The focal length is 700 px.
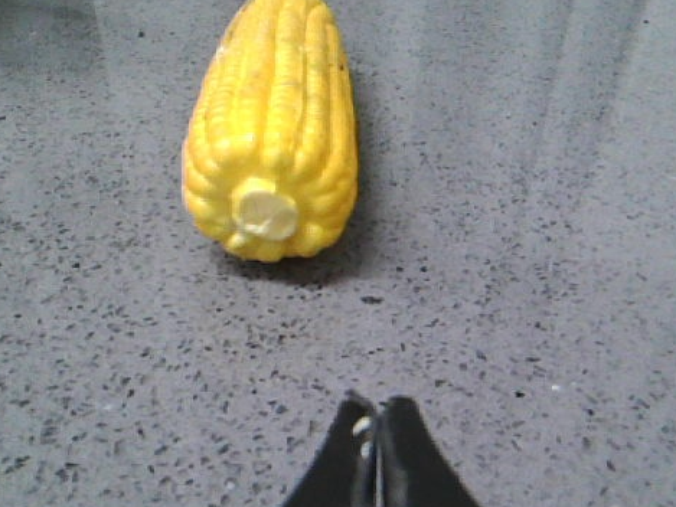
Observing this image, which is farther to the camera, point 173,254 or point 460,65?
point 460,65

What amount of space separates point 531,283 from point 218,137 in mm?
103

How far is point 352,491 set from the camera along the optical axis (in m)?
0.085

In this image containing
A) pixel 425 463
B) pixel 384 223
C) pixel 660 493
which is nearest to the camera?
pixel 425 463

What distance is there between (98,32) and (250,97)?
0.188 m

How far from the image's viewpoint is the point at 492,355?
0.190 metres

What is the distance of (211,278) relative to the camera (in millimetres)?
209

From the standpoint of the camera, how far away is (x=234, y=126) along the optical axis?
0.187 metres

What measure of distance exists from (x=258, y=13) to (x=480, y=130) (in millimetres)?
103

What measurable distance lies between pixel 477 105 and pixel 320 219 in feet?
0.491

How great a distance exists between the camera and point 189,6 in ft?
1.274

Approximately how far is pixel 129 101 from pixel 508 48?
0.655 feet

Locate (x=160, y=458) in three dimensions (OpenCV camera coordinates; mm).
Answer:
(-39, 45, 159)

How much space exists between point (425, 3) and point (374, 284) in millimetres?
271

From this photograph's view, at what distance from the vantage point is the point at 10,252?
212mm

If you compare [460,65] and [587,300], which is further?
[460,65]

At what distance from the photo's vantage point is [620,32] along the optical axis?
0.409 meters

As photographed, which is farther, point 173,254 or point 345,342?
point 173,254

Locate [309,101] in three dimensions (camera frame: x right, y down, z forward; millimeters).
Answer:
(-8, -43, 203)

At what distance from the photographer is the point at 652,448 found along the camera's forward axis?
0.168 meters

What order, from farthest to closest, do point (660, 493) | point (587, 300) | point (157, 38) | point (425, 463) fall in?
point (157, 38) → point (587, 300) → point (660, 493) → point (425, 463)

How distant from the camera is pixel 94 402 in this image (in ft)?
0.558

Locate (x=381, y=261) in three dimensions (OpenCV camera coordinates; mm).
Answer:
(14, 2, 220)
